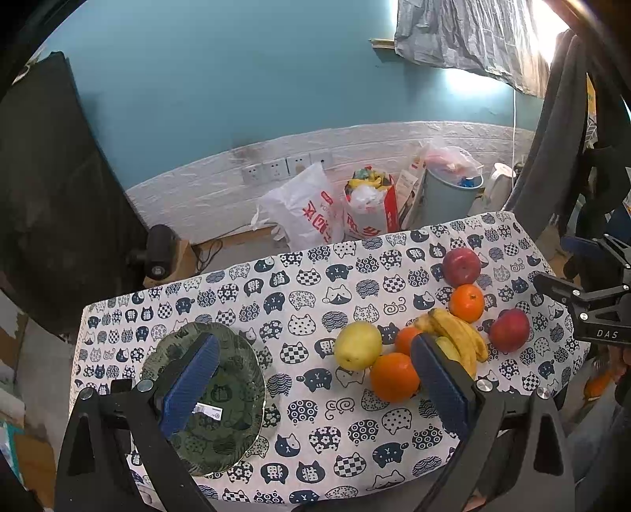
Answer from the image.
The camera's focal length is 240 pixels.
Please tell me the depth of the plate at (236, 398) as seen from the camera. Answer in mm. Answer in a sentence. Along the camera's viewing axis, the plate at (236, 398) is 314 mm out.
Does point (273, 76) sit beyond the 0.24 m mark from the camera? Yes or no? yes
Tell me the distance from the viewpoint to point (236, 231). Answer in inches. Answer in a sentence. The depth of point (236, 231) is 39.9 in.
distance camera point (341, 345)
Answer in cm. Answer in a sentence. The camera sees point (341, 345) at a depth of 29.1 cm.
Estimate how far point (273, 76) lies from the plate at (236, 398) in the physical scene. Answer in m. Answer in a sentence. In the real scene, the plate at (236, 398) and point (273, 76) are separated by 0.821 m, point to point.
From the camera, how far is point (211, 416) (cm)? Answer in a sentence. Point (211, 416) sits 29.6 cm from the camera.
